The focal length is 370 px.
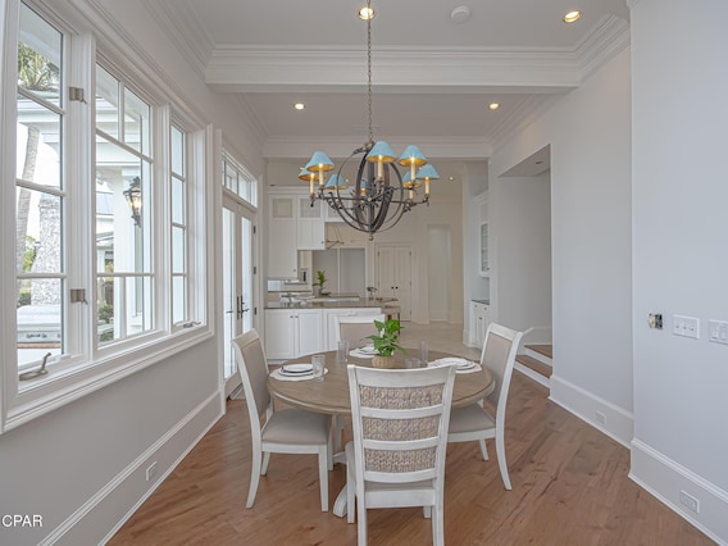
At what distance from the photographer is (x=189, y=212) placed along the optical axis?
303cm

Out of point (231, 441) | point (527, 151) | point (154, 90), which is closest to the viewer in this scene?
point (154, 90)

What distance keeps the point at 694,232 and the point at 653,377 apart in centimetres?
88

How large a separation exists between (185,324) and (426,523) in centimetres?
214

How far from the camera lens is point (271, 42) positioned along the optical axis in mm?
3046

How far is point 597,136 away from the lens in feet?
10.3

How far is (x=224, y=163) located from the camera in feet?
12.8

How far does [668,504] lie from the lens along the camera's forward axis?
2.07 m

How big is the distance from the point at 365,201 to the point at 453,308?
7.68m

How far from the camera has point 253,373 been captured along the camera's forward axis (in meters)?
2.17

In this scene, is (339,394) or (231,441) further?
(231,441)

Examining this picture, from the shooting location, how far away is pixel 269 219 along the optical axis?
5.77 meters

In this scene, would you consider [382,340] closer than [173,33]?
Yes

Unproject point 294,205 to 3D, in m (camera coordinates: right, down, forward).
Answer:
(-1.10, -1.06, 5.80)

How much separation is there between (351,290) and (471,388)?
25.2ft

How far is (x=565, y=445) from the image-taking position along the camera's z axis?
2819 mm

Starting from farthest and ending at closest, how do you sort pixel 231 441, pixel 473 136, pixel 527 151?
pixel 473 136
pixel 527 151
pixel 231 441

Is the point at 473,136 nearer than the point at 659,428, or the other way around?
the point at 659,428

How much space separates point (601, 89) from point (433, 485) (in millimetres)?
3287

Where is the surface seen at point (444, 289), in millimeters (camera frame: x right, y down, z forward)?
(2113, 423, 9822)

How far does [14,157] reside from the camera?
1317 millimetres

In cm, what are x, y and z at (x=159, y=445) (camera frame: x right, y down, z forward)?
(-129, 108, 231)

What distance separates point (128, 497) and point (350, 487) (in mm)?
1206
